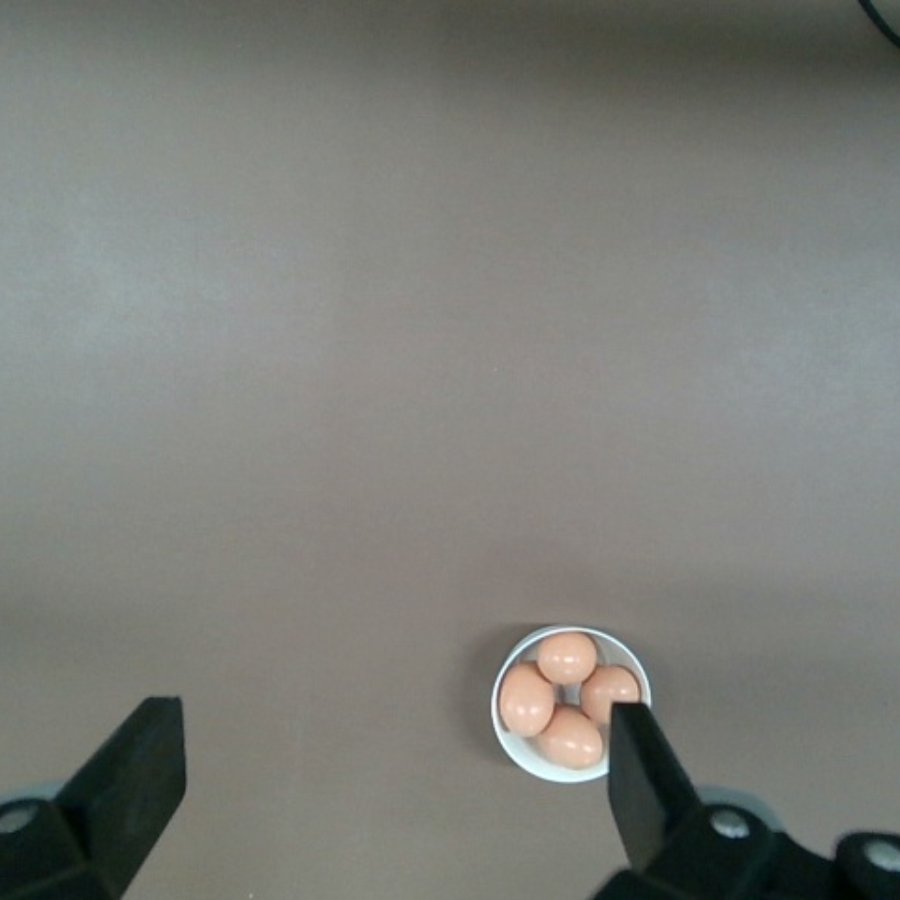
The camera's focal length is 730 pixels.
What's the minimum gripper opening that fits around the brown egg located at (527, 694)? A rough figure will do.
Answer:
I'd say 40 mm.
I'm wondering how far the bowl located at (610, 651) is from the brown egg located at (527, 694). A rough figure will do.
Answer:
My estimate is 75 mm.
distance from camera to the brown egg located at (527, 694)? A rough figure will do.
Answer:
About 532 mm.
